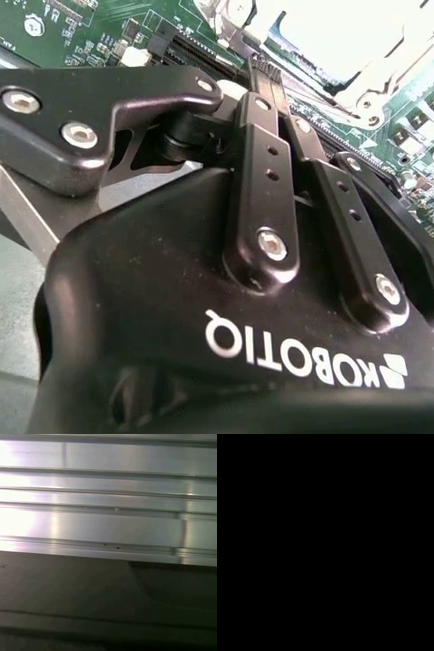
How far does the camera sit from the point at column 94, row 450?
(A) 31.2 centimeters (B) 19.9 centimeters (C) 48.9 centimeters (D) 12.7 centimeters
B
What's the camera depth reading for the slatted aluminium table at column 104, row 515?
(A) 21.2 centimeters (B) 75.7 centimeters (C) 49.5 centimeters (D) 32.4 centimeters
A
Please determine how far apart the point at column 28, row 507 and the point at column 94, row 450 are.
(A) 10.1 centimeters (B) 4.8 centimeters (C) 21.5 centimeters
A
Guess how far the point at column 77, row 478 is from the lens.
(A) 20.4 centimeters (B) 13.1 centimeters
A
What distance is the point at column 28, row 507 from the camera at?
(A) 10.3 centimeters (B) 4.9 centimeters (C) 21.7 centimeters (D) 2.3 centimeters
C
Where along the depth axis is the point at column 124, row 517, counting from the camera?
(A) 42.5 centimeters (B) 21.2 centimeters (C) 10.6 centimeters (D) 85.4 centimeters
B
